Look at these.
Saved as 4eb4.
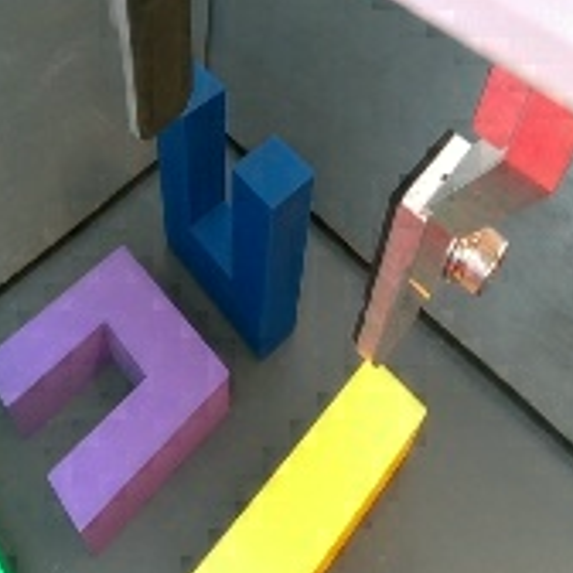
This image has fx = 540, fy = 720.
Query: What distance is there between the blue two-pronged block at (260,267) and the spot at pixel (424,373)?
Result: My estimate is 12.4 cm.
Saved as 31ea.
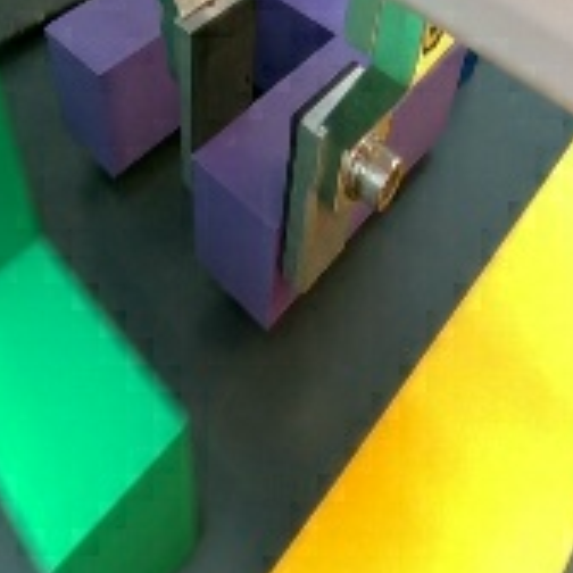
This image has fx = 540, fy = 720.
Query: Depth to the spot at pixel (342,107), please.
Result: About 12.4 cm from the camera.
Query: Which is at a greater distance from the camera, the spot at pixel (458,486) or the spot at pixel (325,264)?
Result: the spot at pixel (325,264)
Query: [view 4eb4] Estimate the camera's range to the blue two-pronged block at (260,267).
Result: The camera is 28.6 cm from the blue two-pronged block at (260,267).
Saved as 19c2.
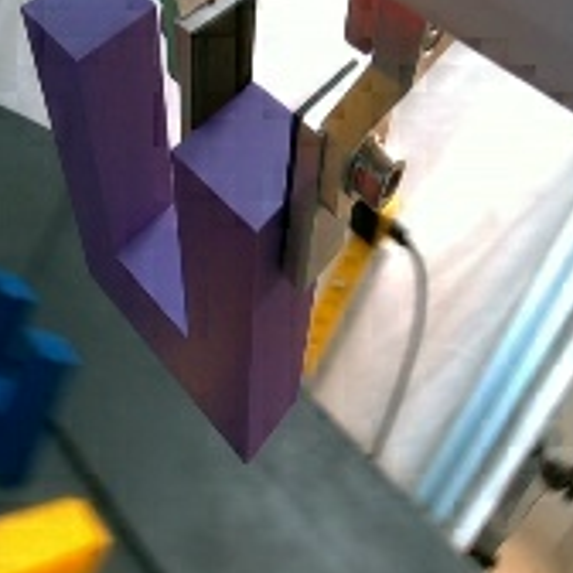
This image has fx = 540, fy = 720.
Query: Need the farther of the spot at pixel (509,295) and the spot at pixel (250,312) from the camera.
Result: The spot at pixel (509,295) is farther.
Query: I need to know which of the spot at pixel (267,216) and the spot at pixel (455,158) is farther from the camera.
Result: The spot at pixel (455,158) is farther.
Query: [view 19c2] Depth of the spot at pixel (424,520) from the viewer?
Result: It's roughly 50.2 cm from the lens.
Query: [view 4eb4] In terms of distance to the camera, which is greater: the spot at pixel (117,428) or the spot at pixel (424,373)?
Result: Looks like the spot at pixel (424,373).
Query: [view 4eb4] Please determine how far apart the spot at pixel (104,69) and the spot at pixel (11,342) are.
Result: ~16.7 cm
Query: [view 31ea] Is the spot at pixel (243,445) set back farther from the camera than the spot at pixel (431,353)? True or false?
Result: true
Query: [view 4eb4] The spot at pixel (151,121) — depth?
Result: It's roughly 17.8 cm from the lens.
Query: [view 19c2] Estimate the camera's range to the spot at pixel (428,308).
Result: About 59.5 cm.
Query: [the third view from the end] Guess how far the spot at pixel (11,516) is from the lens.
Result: Around 27.0 cm.
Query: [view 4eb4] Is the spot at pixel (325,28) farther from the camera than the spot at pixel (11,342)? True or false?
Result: true
